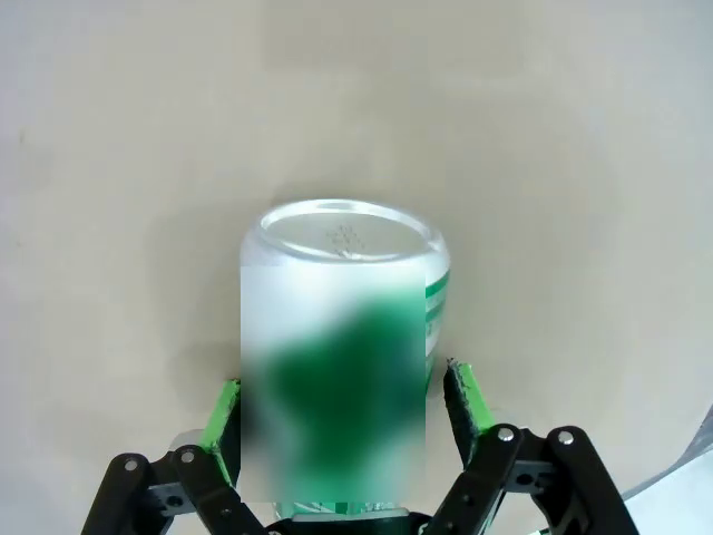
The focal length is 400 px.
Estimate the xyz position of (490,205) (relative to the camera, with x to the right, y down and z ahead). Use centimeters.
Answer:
(4.8, -2.4, 13.4)

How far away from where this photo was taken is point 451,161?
12.6 cm

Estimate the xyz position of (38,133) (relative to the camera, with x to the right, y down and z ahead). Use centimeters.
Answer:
(-11.1, -4.9, 10.0)

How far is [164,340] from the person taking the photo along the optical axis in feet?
0.46

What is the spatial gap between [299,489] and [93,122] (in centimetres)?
13.8

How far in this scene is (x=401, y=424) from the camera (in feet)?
0.37

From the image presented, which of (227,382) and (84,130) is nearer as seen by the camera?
(84,130)

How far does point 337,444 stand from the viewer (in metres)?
0.11

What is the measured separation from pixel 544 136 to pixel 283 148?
0.09m

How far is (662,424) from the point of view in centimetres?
22.3

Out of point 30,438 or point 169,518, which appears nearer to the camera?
point 169,518

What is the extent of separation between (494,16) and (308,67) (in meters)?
0.06

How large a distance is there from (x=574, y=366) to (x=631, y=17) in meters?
0.16

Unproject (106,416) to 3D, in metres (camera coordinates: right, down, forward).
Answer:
(-0.117, 0.066, 0.153)

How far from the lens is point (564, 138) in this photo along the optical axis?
0.13 metres

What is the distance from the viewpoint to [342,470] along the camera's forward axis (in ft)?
0.37

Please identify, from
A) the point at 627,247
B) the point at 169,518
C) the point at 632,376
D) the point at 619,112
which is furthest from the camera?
the point at 632,376

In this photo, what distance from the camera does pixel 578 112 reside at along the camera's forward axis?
12.2 centimetres

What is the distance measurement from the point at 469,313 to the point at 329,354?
0.231ft

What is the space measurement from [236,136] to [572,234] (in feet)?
0.42

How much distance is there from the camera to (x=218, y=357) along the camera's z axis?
14.6 cm

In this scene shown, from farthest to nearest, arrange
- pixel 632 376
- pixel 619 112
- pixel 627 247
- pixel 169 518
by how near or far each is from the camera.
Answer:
pixel 632 376 > pixel 627 247 > pixel 619 112 > pixel 169 518

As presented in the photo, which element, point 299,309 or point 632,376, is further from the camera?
point 632,376
